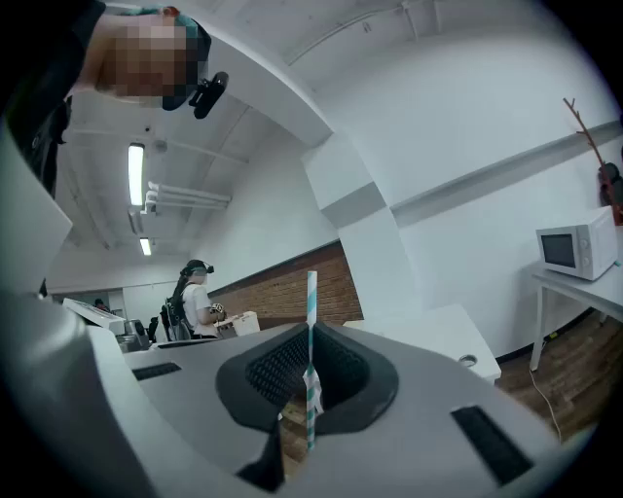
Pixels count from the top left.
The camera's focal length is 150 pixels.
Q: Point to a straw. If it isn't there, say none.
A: (311, 331)
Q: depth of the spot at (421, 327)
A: 0.61 m from the camera.
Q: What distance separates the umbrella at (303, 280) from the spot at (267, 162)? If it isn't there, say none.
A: none
